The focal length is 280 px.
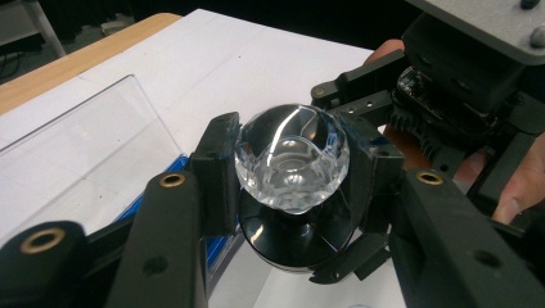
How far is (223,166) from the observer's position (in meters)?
0.082

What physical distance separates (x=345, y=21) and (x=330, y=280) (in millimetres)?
749

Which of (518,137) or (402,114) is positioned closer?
(518,137)

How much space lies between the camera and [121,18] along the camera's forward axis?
204.4 centimetres

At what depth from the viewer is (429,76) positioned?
0.418 feet

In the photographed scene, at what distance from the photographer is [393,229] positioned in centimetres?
8.3

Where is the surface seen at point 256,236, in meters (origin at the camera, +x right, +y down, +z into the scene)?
(-0.006, 0.032, 0.109)

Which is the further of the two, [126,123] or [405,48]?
[126,123]

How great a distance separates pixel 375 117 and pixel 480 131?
0.047 meters

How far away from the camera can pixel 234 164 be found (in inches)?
3.55

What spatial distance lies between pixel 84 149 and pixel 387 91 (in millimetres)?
207

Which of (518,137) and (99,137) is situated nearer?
(518,137)

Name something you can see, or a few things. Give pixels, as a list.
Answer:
- faceted clear crystal knob (292, 157)

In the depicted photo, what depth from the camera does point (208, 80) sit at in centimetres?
38.1

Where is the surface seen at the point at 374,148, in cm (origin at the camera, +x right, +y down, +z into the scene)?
(3.1, -0.2, 8.4)

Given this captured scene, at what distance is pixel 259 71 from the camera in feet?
1.323

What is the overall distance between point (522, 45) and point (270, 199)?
0.298 ft

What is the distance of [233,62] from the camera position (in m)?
0.417
